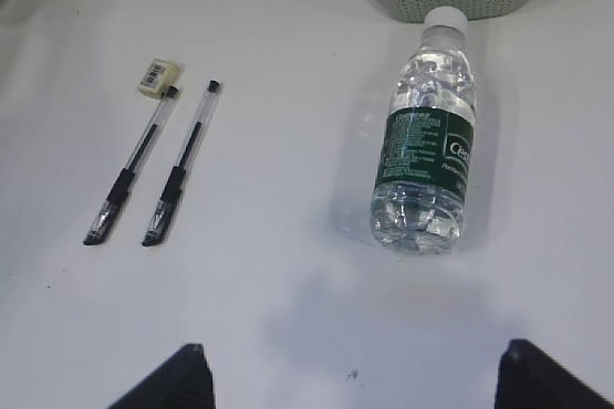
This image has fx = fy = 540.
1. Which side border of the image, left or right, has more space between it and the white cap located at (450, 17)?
left
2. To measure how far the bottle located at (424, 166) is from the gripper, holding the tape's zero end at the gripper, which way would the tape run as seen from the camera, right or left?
right
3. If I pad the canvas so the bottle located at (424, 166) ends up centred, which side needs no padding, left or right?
left
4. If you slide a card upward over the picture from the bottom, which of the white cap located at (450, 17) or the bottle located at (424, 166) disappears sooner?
the bottle
